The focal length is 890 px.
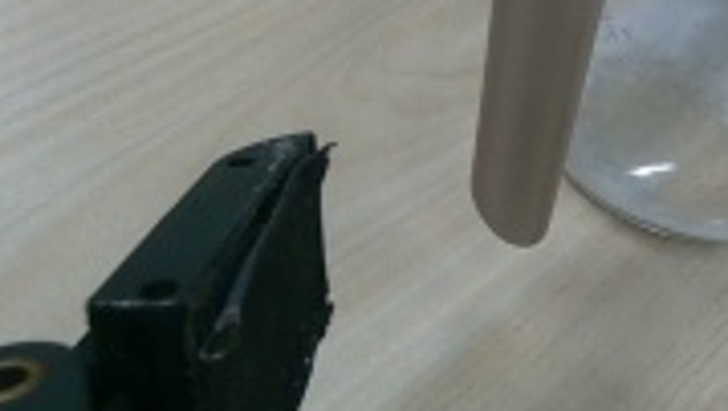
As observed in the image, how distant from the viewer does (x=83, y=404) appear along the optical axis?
0.068 m

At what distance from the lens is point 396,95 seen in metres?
0.217

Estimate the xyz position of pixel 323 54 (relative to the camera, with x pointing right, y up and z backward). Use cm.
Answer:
(-1.0, 3.8, -22.6)

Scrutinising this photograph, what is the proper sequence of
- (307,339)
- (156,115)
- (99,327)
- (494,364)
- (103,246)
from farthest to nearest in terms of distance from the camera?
(156,115), (103,246), (494,364), (307,339), (99,327)

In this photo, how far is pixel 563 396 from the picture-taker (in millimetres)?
165

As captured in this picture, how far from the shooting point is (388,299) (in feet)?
0.595

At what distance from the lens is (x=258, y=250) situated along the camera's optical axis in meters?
0.082

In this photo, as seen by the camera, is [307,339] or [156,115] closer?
[307,339]

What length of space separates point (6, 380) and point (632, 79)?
0.398 feet

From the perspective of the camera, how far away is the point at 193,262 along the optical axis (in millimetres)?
76

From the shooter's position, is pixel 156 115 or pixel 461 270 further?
pixel 156 115

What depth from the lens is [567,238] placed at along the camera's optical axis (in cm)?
18.8

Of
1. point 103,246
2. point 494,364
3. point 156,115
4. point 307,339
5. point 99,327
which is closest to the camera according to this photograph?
point 99,327

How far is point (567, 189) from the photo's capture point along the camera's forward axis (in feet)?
0.641

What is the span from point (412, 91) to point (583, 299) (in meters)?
0.069

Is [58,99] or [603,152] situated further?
[58,99]

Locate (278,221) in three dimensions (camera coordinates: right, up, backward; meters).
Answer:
(-0.008, -0.001, -0.088)

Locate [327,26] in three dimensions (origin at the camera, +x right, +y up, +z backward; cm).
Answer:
(-0.9, 4.7, -23.3)

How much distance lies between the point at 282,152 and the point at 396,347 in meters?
0.086

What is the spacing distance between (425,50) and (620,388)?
0.333ft

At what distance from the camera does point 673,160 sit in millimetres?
169

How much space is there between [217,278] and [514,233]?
0.090m

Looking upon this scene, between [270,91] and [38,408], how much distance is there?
0.513 ft
